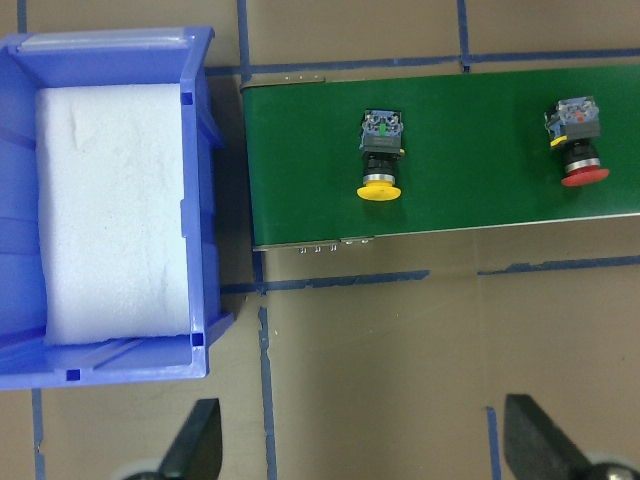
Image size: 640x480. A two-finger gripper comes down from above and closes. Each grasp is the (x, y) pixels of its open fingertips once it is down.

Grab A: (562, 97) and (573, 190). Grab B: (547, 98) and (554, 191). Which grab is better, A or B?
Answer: A

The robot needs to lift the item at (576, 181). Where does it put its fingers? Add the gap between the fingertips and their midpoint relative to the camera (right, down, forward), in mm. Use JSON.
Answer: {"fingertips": [[543, 147], [599, 140]], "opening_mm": 57, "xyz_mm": [237, -91, 442]}

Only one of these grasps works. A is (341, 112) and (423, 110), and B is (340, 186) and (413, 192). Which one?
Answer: B

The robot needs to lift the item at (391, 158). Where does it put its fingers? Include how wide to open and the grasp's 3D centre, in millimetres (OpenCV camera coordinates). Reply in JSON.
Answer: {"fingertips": [[353, 170], [411, 155]], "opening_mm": 57, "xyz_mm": [54, -71, 432]}

